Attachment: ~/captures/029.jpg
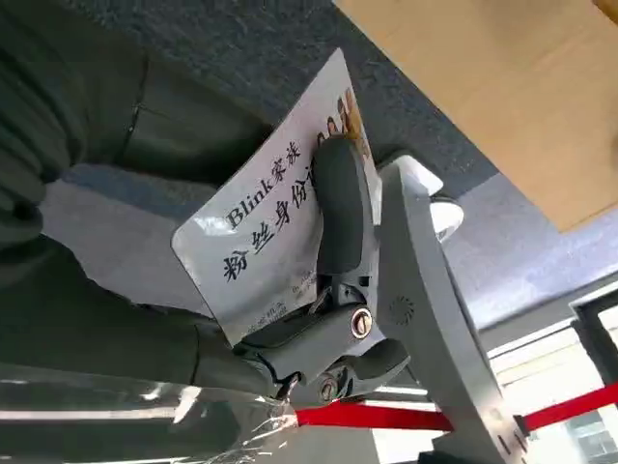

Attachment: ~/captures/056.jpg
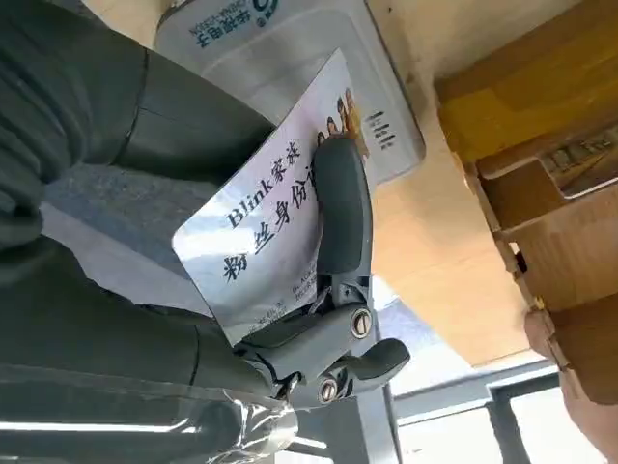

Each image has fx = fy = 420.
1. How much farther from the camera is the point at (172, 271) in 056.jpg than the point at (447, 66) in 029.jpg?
133.4 cm
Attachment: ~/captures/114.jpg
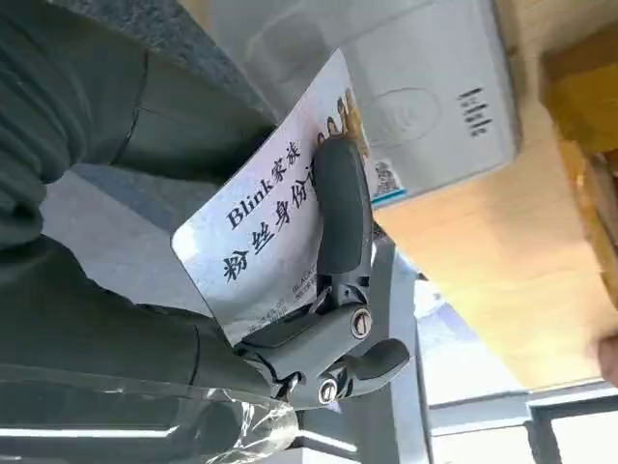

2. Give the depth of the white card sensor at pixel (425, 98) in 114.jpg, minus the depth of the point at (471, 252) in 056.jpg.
-19.8 cm
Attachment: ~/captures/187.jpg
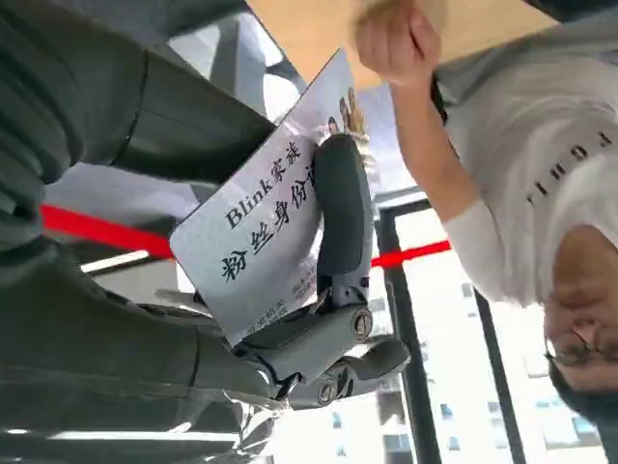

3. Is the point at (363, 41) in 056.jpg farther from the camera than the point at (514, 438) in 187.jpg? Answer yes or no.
No
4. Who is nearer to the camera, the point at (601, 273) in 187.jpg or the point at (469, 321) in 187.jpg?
The point at (601, 273) in 187.jpg
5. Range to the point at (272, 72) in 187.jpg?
169.2 cm
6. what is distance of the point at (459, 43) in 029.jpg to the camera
26.8 cm
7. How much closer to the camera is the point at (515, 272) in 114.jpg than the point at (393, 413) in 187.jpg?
270.1 cm
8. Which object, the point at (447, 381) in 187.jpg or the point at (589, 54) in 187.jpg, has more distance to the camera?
The point at (447, 381) in 187.jpg
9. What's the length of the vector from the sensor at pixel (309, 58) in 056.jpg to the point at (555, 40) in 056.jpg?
11.4 cm
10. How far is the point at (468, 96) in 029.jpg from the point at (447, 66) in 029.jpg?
3.7 cm
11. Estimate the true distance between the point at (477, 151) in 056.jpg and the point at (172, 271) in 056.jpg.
156.6 cm
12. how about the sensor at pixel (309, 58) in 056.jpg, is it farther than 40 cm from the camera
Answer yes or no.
No
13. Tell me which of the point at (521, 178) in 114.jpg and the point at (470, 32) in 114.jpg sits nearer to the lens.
The point at (470, 32) in 114.jpg
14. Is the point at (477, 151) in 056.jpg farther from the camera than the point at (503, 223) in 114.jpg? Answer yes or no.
No
